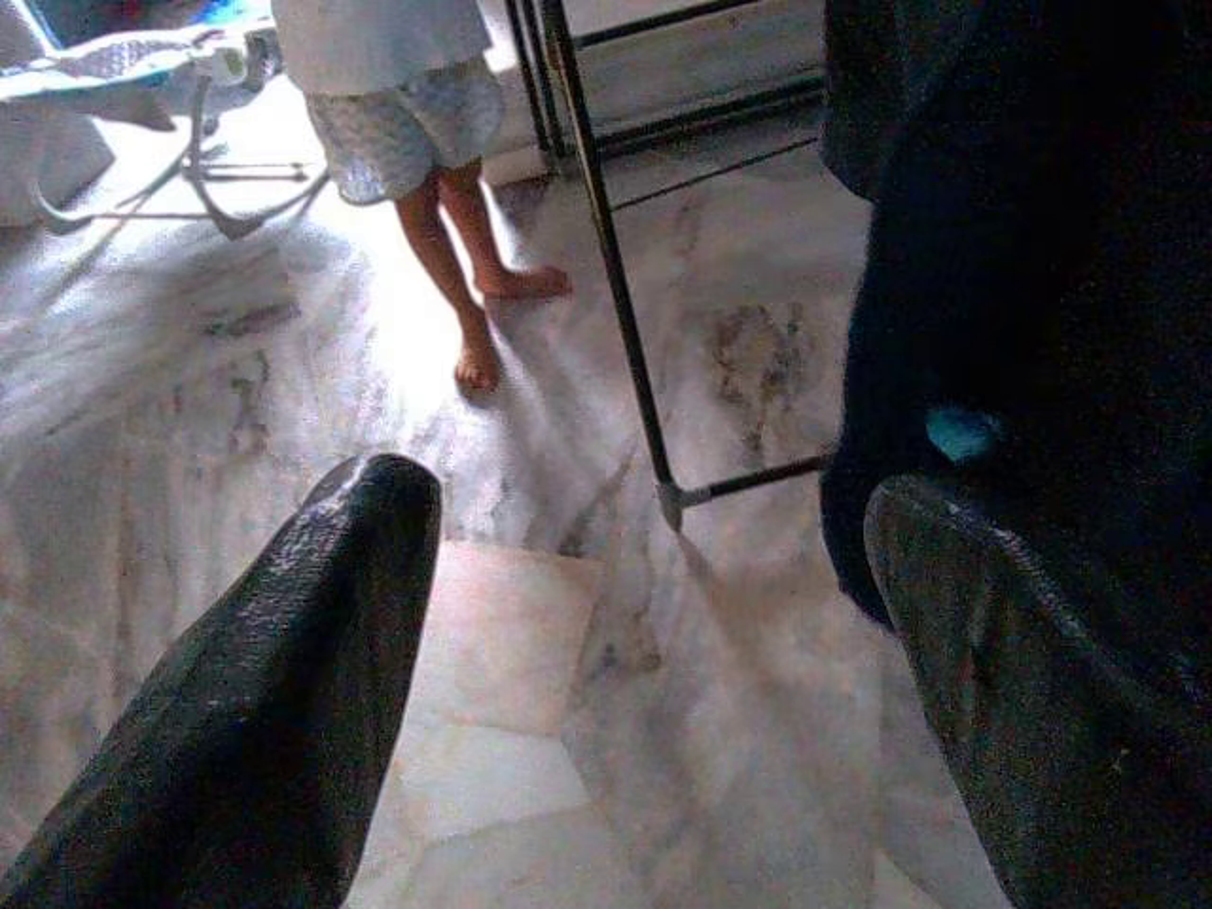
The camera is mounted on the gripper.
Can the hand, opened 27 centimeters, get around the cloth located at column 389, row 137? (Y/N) Y
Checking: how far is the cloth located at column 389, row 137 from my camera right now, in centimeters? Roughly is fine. 90 centimeters
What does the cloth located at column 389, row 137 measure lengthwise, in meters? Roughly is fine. 0.22 meters
